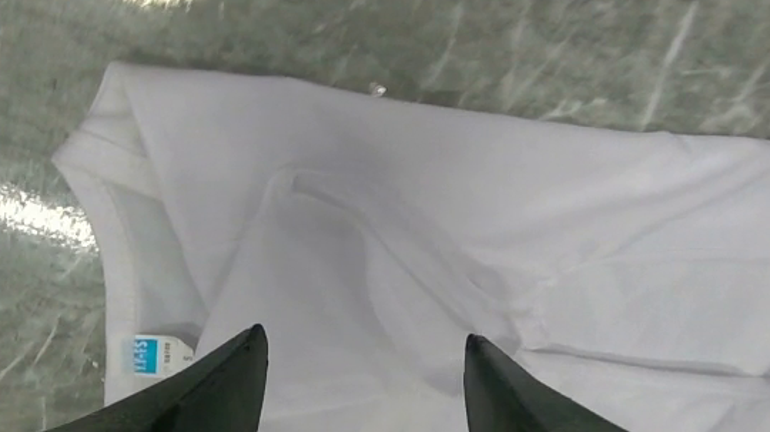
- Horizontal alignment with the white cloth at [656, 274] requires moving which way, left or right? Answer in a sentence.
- In the photo, the white cloth is found to the right of the gripper.
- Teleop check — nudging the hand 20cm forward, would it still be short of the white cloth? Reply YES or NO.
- NO
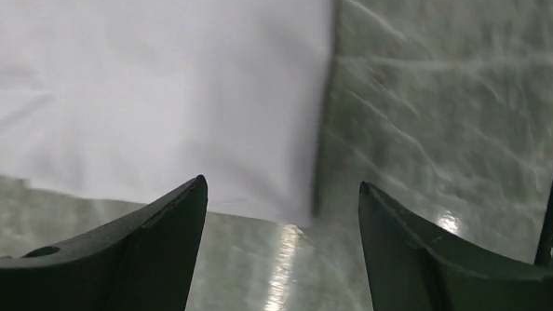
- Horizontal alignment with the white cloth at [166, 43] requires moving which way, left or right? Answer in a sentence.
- In the photo, the white cloth is found to the left of the gripper.
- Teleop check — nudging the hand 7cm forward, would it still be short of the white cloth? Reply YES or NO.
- YES
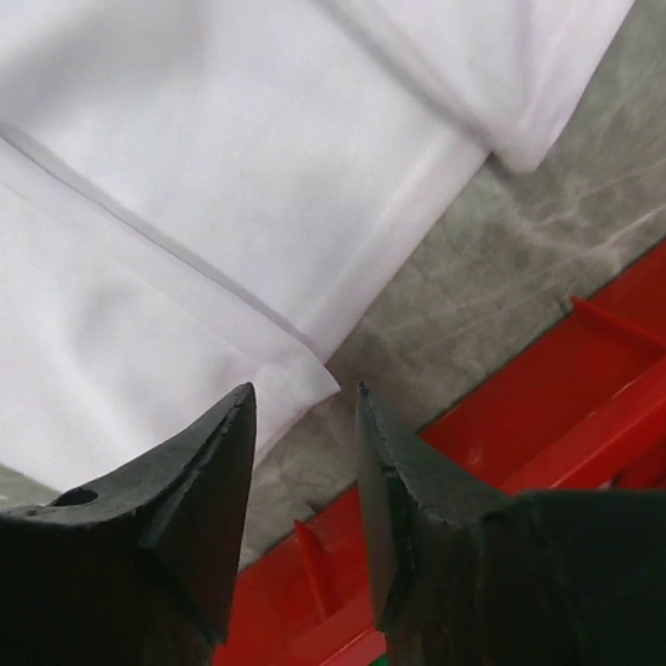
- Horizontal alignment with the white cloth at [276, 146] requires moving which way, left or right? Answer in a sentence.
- In the photo, the white cloth at [276, 146] is found to the left of the gripper.
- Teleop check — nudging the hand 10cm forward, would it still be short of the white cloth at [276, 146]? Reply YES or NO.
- NO
